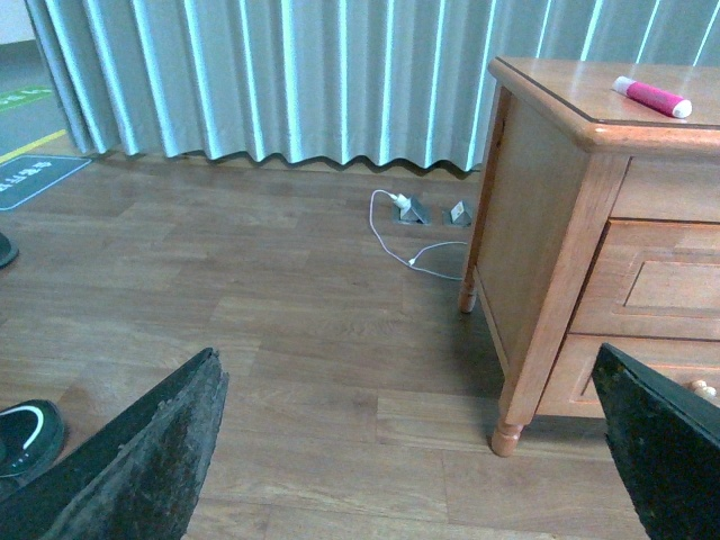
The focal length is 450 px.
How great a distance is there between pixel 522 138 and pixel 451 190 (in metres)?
0.977

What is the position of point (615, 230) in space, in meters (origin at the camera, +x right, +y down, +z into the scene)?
(0.260, -0.047, 0.452)

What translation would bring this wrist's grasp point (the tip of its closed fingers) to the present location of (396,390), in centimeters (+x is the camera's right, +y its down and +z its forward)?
(5.8, 18.5, 70.8)

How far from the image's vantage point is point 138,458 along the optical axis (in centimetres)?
6.9

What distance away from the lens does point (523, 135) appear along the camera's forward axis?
610 mm

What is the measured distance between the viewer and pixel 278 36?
1.442 m

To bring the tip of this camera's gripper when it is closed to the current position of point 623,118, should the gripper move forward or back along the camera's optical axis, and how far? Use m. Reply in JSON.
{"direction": "forward", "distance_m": 0.296}

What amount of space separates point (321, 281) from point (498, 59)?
1.995 ft

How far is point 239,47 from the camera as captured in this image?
1458mm

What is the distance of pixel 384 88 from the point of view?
4.928 ft

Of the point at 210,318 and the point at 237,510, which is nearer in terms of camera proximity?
the point at 237,510

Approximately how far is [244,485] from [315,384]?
0.220m

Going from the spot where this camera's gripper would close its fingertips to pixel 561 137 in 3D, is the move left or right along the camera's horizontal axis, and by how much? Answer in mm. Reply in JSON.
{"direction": "right", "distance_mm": 204}

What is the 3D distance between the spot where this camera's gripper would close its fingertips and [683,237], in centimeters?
48.5

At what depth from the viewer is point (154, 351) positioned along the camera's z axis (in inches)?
34.68

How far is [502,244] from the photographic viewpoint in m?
0.713

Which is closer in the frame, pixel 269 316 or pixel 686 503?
pixel 686 503

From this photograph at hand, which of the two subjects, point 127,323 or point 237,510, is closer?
point 237,510

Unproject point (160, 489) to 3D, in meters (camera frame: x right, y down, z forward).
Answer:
(-0.034, 0.037, 0.076)

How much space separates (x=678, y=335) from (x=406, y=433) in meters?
0.409

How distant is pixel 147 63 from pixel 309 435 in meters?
1.373

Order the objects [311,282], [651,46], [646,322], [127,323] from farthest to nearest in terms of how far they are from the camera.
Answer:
[651,46] > [311,282] > [127,323] > [646,322]

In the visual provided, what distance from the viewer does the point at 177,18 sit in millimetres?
1426

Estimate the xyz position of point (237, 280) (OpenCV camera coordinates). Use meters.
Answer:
(-0.293, 0.010, 1.083)

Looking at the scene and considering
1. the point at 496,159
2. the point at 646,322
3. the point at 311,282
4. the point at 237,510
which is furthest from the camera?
the point at 311,282

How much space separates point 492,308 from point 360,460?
13.10 inches

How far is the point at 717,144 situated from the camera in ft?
1.272
